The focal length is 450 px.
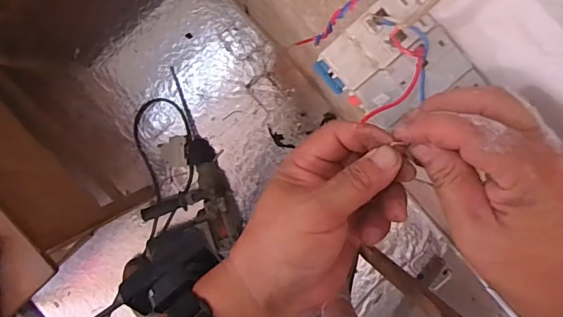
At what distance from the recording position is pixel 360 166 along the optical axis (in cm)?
27.8

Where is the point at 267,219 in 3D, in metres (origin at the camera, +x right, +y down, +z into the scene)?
(-0.009, 0.038, 0.281)

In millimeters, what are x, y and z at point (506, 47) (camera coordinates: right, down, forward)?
(126, -63, 265)

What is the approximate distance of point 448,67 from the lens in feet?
0.998

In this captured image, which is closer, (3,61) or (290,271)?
(290,271)

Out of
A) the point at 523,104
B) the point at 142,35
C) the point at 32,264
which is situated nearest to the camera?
the point at 523,104

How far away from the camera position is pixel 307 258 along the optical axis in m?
0.271

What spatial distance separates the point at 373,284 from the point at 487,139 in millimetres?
974

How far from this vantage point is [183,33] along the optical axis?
43.05 inches

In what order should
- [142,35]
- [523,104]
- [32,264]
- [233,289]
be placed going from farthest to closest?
[142,35]
[32,264]
[233,289]
[523,104]

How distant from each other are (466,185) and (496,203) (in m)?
0.018

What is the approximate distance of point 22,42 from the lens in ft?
4.014

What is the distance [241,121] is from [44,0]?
0.657 m

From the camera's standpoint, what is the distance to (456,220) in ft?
0.874

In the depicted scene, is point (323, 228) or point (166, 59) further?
point (166, 59)

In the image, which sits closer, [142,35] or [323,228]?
[323,228]

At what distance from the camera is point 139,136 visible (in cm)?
111.0

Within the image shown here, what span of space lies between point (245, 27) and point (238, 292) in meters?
0.914

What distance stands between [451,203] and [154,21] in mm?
982

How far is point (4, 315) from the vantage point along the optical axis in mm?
634

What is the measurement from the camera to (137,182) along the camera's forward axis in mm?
1118

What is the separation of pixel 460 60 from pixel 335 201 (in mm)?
127

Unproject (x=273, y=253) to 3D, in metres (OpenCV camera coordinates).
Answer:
(-0.005, 0.058, 0.275)
